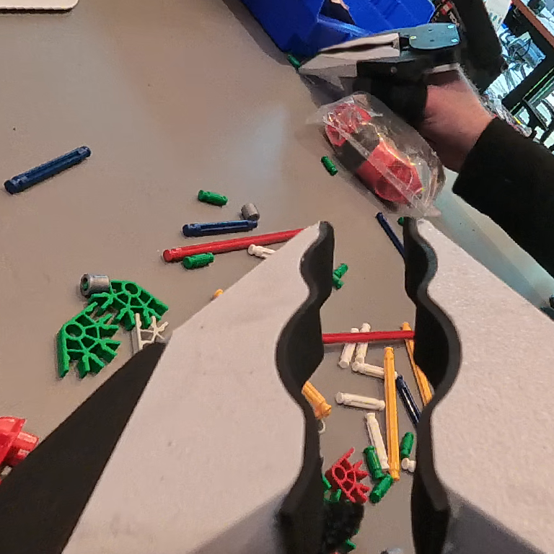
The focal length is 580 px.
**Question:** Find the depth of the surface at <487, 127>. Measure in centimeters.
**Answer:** Looks like 52.9 centimeters.

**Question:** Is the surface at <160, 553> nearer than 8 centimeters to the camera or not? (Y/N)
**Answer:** Y

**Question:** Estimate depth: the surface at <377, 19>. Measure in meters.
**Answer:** About 0.710 meters from the camera.

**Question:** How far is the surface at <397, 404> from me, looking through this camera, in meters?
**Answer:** I'd say 0.348 meters.

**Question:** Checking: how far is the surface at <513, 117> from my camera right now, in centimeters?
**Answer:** Around 283.7 centimeters.

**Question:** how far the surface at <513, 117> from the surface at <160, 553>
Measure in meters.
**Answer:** Estimated: 3.158 meters.

